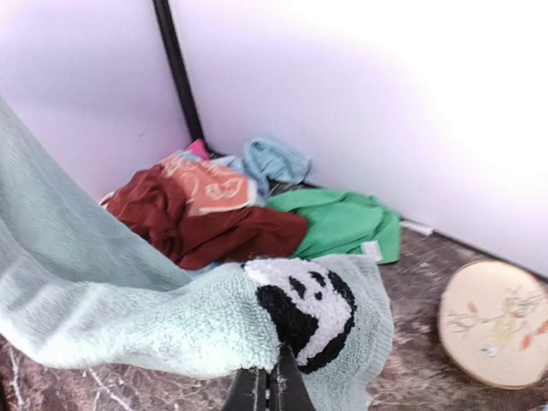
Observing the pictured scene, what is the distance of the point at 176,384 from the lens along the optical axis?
323mm

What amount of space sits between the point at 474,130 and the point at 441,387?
13.52 inches

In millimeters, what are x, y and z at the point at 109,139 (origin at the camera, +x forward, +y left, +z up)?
(618, 373, 159)

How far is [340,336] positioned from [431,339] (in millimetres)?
307

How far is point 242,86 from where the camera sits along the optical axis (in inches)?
23.34

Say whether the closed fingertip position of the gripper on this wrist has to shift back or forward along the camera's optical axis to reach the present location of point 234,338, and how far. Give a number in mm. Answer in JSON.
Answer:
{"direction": "back", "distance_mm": 17}

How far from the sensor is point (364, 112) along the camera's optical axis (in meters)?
0.447

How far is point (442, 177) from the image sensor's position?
1.353ft

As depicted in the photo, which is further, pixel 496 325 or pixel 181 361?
pixel 496 325

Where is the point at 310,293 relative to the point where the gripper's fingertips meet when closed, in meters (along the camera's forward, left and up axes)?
(0.006, -0.015, 0.021)

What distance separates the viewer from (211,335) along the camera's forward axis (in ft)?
0.259

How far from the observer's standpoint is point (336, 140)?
51.9cm

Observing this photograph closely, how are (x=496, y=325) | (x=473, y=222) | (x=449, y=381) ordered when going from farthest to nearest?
(x=473, y=222)
(x=496, y=325)
(x=449, y=381)

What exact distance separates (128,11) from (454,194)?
2.530 ft

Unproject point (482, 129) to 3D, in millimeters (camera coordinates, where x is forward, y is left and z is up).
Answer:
(324, -302, 107)

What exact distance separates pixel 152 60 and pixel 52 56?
254mm

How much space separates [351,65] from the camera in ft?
1.347

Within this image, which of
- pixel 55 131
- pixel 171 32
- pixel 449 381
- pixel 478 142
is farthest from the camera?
pixel 171 32

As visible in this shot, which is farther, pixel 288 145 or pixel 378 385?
pixel 288 145

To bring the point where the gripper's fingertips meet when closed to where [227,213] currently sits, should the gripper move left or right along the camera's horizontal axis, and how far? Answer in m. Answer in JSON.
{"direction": "left", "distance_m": 0.059}

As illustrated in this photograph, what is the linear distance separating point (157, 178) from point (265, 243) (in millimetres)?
226

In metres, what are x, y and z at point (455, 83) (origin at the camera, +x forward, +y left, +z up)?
(0.318, -0.257, 0.166)

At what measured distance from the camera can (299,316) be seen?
9.2 cm

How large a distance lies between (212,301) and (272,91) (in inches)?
20.85

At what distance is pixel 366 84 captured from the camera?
413 mm

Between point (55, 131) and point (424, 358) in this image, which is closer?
point (424, 358)

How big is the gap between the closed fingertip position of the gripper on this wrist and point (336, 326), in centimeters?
2.9
